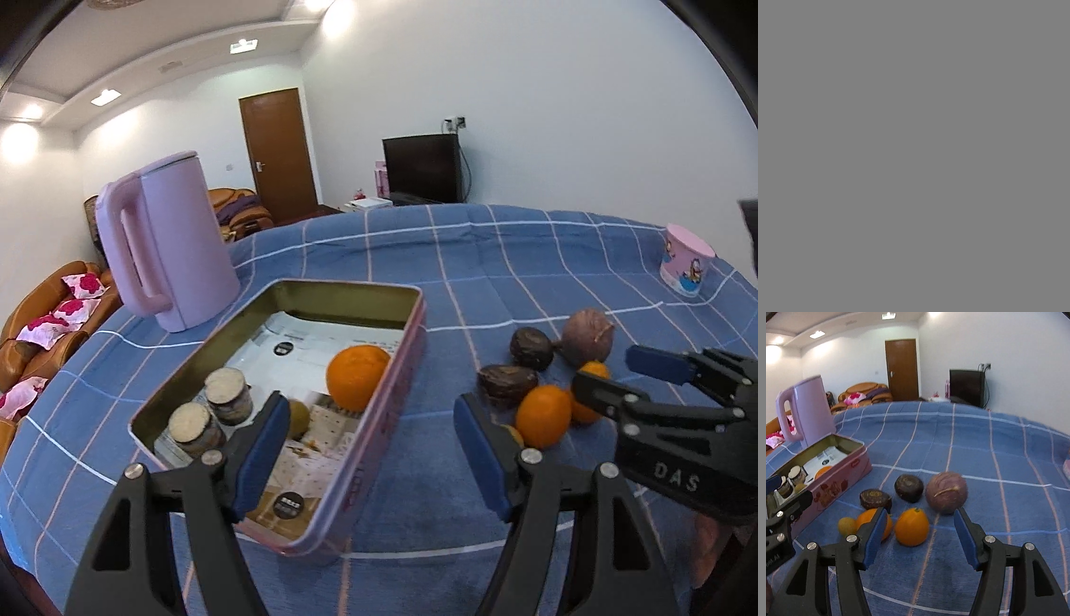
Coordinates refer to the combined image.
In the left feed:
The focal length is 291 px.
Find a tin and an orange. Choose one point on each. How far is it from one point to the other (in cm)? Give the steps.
Tin: pixel (407, 332), depth ≈ 18.6 cm
Orange: pixel (356, 377), depth ≈ 17.2 cm
Gap across the image ≈ 4.2 cm
Depth gap = 18.6 − 17.2 = 1.4 cm
Straight-line distance = √(gap across the image² + depth gap²) = √(4.2² + 1.4²) = 4.4 cm
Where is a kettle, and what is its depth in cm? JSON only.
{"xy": [166, 246], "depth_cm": 26.6}
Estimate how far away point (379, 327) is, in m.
0.263
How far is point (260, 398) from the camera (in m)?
0.208
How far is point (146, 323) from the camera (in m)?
0.329
